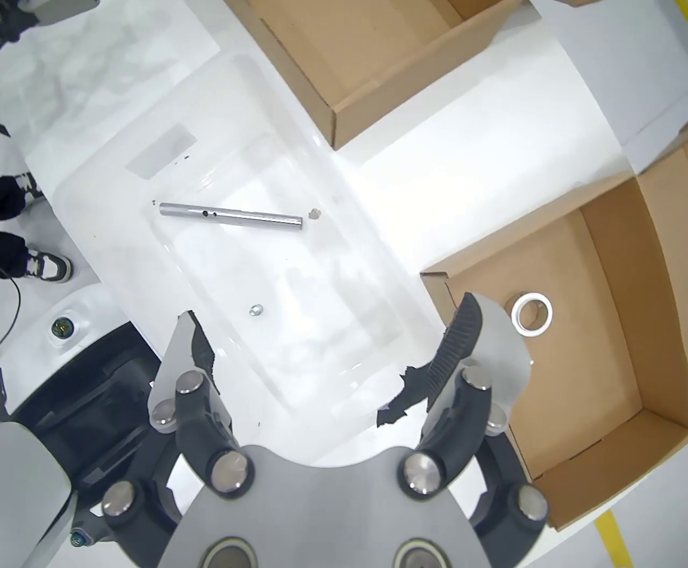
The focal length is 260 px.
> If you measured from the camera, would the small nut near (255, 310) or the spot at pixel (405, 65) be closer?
spot at pixel (405, 65)
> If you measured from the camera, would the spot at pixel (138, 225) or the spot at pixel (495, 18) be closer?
spot at pixel (495, 18)
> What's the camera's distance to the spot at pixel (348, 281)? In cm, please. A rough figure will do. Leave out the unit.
29
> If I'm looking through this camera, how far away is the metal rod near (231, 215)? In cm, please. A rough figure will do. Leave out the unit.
28
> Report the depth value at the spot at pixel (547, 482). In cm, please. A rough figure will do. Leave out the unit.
30
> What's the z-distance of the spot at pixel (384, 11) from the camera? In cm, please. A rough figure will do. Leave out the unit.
27
